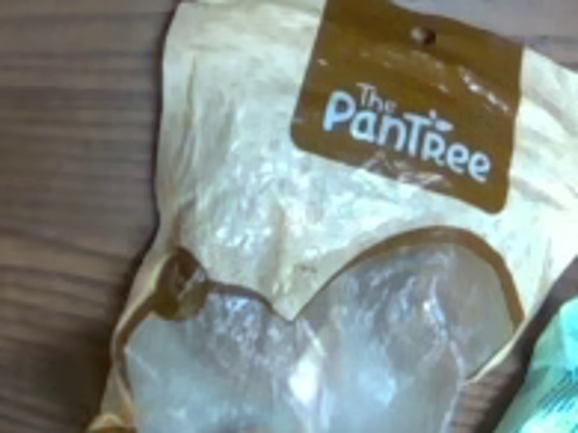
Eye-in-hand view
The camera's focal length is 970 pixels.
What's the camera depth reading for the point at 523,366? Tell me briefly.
It's about 33.2 centimetres away.
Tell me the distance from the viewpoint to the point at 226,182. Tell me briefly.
The camera is 28.2 centimetres from the point at 226,182.
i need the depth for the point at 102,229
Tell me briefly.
It's 31.1 centimetres away.
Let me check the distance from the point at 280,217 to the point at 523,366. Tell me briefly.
Around 10.7 centimetres, point to point.
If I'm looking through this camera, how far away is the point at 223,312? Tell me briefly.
28.9 centimetres, roughly.
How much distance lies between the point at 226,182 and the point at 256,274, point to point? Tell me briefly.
It comes to 2.8 centimetres.
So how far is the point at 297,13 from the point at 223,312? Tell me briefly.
I'd say 9.5 centimetres.
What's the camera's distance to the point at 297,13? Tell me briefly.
Somewhere near 29.8 centimetres.
